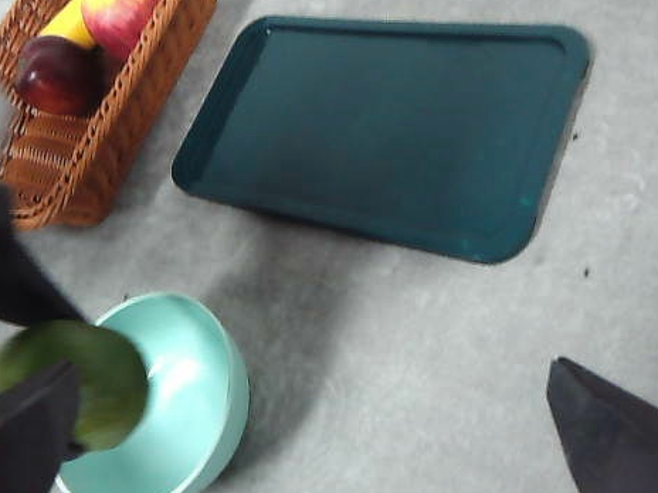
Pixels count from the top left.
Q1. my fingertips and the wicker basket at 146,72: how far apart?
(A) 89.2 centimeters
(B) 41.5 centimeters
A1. (B)

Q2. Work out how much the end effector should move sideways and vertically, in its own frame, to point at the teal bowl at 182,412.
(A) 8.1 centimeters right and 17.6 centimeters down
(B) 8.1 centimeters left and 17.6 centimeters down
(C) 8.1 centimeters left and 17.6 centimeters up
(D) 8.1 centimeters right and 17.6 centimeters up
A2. (B)

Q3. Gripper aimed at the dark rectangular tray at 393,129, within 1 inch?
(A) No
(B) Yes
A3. (A)

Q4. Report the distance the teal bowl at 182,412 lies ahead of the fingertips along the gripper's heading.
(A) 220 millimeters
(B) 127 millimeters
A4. (A)

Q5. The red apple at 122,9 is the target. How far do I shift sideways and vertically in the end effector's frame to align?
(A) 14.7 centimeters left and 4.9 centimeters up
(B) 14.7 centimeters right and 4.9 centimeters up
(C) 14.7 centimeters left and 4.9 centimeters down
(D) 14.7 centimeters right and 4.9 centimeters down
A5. (A)

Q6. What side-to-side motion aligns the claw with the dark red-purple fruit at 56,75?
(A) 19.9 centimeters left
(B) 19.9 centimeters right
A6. (A)

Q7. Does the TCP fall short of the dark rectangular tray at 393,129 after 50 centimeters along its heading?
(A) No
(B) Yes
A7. (A)

